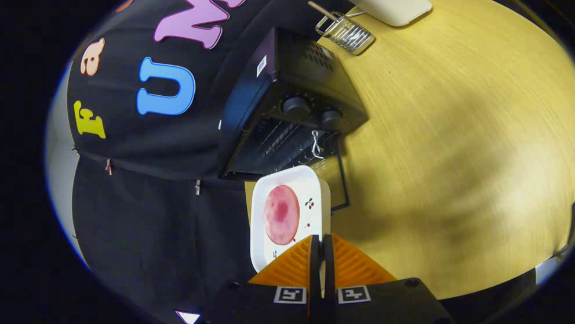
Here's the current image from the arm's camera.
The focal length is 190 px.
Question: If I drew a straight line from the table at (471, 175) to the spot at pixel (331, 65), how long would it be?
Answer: Just about 31.6 cm.

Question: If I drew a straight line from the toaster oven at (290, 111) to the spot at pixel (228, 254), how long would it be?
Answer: Just about 107.1 cm.

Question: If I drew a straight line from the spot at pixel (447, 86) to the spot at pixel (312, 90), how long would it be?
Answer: Just about 19.8 cm.

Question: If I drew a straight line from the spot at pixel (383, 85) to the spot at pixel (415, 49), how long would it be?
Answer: Just about 10.5 cm.

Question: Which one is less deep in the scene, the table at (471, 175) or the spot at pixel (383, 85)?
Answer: the table at (471, 175)

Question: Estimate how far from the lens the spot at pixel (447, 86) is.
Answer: The camera is 17.7 cm from the spot at pixel (447, 86).

